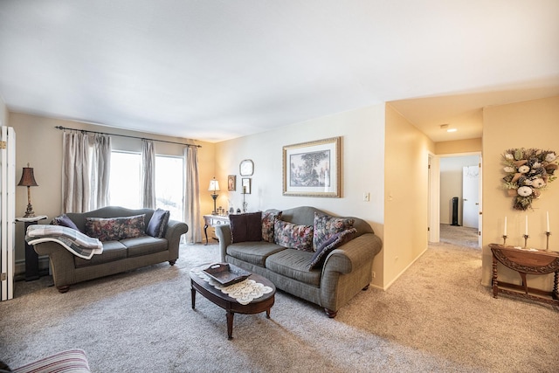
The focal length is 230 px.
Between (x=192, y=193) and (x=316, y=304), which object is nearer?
(x=316, y=304)

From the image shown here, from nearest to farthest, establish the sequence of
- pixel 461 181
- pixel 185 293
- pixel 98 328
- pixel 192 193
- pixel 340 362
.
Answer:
pixel 340 362 < pixel 98 328 < pixel 185 293 < pixel 192 193 < pixel 461 181

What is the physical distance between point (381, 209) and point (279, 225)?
4.89 ft

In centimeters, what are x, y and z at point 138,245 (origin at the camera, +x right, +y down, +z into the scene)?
(-215, 90, 356)

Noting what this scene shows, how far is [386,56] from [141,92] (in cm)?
265

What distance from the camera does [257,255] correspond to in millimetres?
3166

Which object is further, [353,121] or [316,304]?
[353,121]

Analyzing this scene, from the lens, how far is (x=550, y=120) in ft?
9.10

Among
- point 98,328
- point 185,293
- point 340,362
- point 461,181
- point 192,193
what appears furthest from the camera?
point 461,181

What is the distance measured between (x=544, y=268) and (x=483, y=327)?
1.11 metres

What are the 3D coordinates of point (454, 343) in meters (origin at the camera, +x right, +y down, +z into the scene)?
(1.52, 1.37, 2.04)

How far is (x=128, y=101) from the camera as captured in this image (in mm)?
3070

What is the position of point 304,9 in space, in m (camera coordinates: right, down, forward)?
(0.15, -1.09, 1.45)

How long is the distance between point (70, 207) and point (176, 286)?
242 centimetres

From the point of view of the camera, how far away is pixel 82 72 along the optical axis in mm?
2266

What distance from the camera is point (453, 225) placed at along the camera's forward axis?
24.9 feet

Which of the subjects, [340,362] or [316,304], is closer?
[340,362]

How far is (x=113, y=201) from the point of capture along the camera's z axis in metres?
4.48

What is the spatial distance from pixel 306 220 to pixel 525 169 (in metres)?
2.76

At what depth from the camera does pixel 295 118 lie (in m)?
3.82

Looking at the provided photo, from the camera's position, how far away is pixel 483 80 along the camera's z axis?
238 cm

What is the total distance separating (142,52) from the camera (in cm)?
194

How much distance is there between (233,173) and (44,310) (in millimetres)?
3633
